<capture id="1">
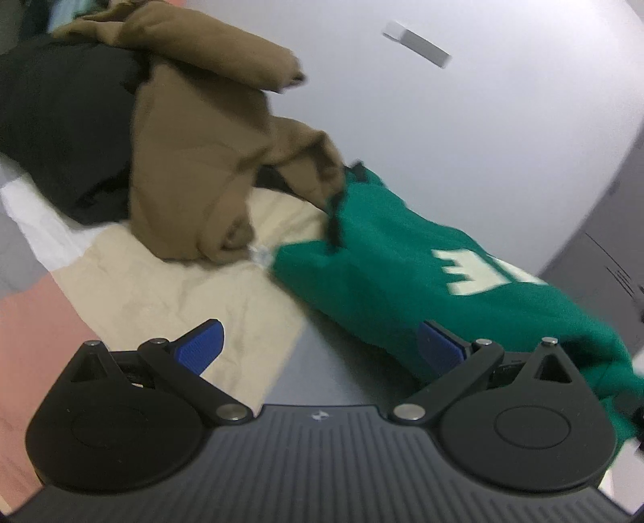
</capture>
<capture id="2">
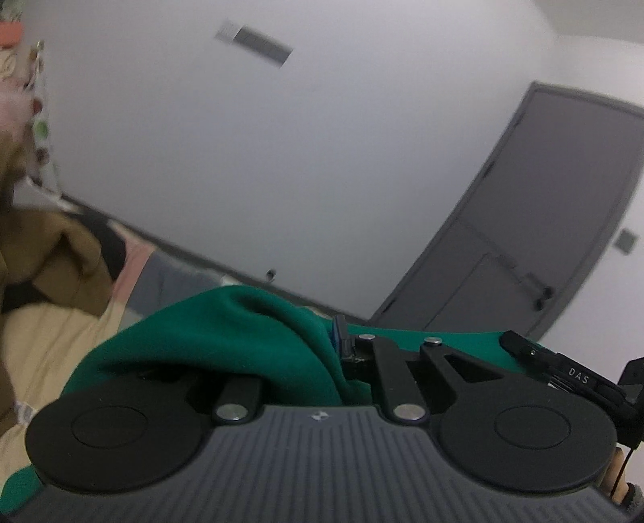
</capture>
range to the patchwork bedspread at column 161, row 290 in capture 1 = 26 cm
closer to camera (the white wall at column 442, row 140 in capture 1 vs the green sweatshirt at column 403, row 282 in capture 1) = The green sweatshirt
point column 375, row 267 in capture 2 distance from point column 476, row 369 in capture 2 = 183 cm
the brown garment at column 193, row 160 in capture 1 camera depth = 29 cm
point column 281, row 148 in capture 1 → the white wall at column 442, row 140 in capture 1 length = 126 cm
